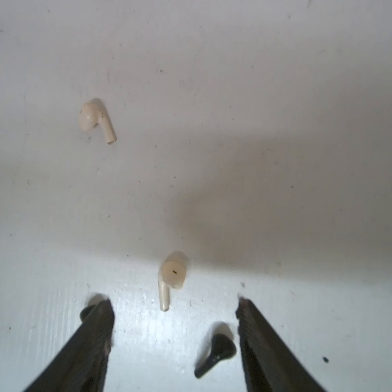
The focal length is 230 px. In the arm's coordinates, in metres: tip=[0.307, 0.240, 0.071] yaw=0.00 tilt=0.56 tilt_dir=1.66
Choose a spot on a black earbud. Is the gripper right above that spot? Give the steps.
Black earbud: at (217, 351)
Going straight down, the gripper lands at: (177, 271)
Offset right in the picture ≈ 0.026 m
Offset up in the picture ≈ -0.046 m
Picture right, in the arm's axes = (cos(yaw), sin(yaw)) = (cos(0.00), sin(0.00)) = (1.000, 0.000)
Picture up, in the arm's axes = (-sin(yaw), cos(yaw)) = (0.000, 1.000)
Move = offset right × picture right + offset up × picture up = 0.026 × (1.000, 0.000) + (-0.046) × (0.000, 1.000) = (0.026, -0.046) m
New position = tip + move = (0.307, 0.240) + (0.026, -0.046) = (0.333, 0.194) m
Distance to move = √(0.026² + (-0.046)²) = 0.053 m
Lined up (within 0.02 m)? 0.053 ≥ 0.02, so no
